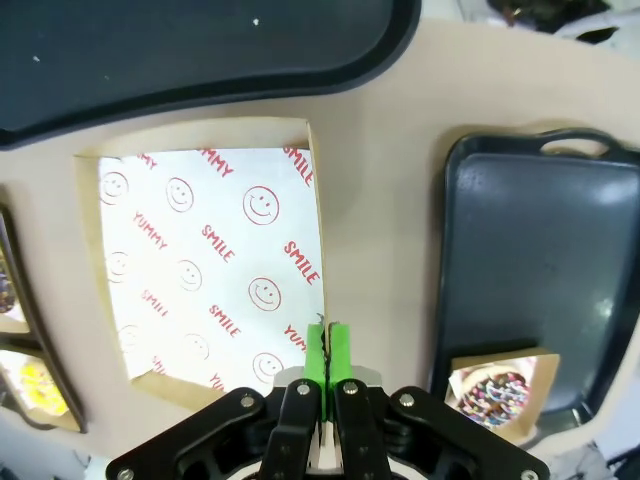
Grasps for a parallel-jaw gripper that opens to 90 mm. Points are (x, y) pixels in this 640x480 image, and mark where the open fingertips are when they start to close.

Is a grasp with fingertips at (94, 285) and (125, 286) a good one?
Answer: Yes

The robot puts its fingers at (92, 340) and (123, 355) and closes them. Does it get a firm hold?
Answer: No

